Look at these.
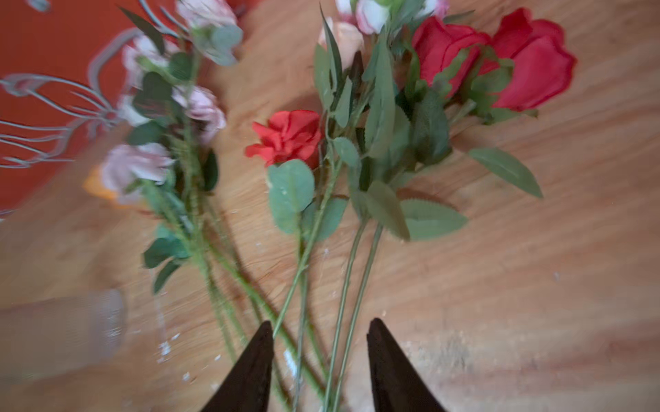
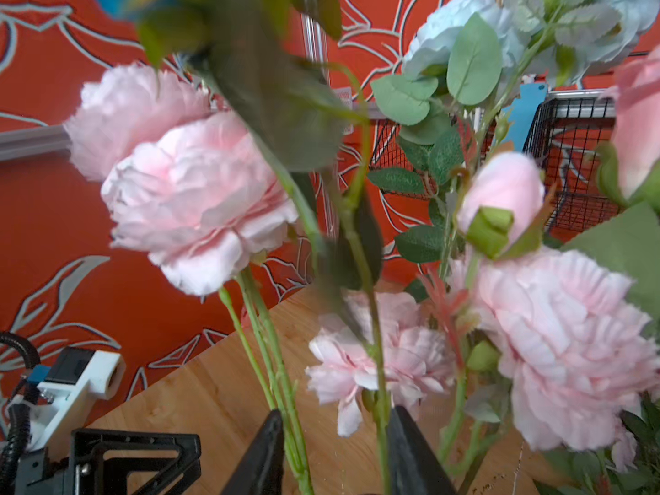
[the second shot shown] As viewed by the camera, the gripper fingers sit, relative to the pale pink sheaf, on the right.
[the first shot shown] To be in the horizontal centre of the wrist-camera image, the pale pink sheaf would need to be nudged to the right.
